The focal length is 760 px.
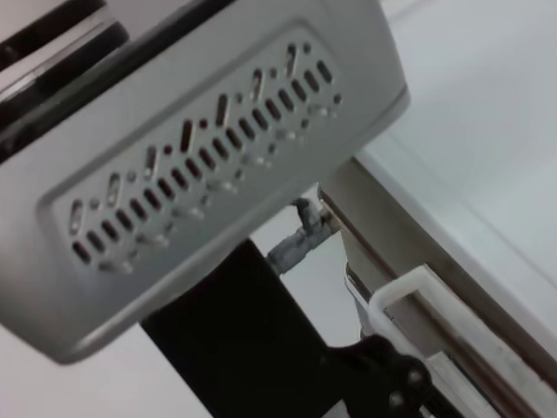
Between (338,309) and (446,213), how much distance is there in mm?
318

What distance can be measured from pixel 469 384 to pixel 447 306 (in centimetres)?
3.2

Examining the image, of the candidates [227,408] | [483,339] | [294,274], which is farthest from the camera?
[294,274]

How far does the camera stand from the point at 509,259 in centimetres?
28.5

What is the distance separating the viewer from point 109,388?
24.12 inches

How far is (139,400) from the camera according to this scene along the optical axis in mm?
600

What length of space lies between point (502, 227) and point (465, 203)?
0.058 ft

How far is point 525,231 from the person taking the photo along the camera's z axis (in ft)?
0.963

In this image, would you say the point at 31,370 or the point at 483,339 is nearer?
the point at 483,339

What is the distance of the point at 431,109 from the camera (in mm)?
346

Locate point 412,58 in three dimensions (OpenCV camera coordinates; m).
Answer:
(0.064, -0.073, 0.367)

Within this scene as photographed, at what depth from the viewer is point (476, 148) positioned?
0.327 meters

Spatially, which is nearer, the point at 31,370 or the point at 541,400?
the point at 541,400

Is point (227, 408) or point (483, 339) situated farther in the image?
point (483, 339)

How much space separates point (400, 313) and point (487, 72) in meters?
0.118

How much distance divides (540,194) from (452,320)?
62 mm

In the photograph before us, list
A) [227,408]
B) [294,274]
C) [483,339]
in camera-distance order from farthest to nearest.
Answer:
[294,274]
[483,339]
[227,408]

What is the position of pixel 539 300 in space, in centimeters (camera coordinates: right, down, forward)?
(9.0, 3.1, 27.1)

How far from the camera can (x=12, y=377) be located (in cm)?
64.3

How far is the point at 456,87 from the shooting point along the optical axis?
0.352 m

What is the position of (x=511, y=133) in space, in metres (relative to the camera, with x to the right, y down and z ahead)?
(0.099, -0.032, 0.330)

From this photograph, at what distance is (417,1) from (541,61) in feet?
0.234

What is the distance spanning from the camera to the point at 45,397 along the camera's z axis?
0.622 metres
